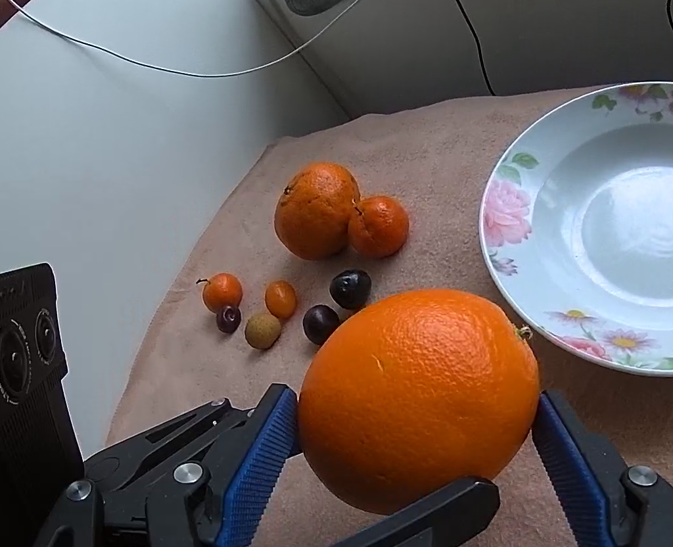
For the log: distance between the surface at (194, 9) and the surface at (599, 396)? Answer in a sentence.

A straight line from the surface at (194, 9) to the surface at (599, 396) would be 57.5 cm long.

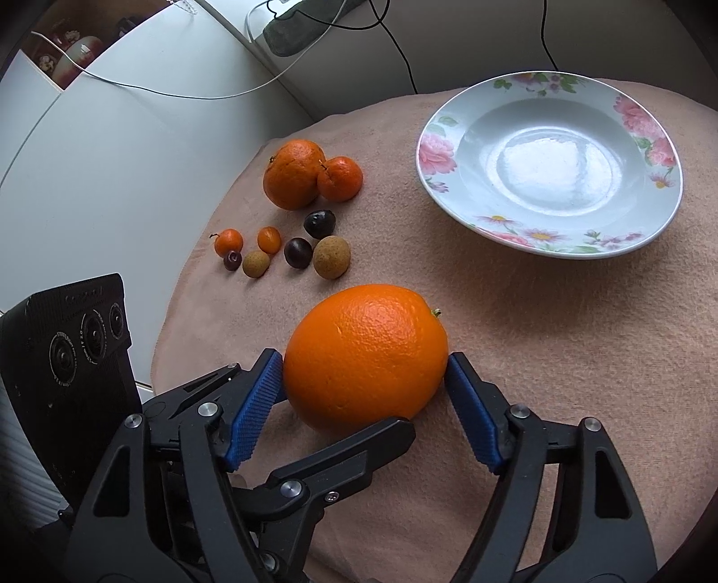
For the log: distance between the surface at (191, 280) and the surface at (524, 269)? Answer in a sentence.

A straight line from the surface at (191, 280) to the surface at (524, 269) would be 40.4 cm long.

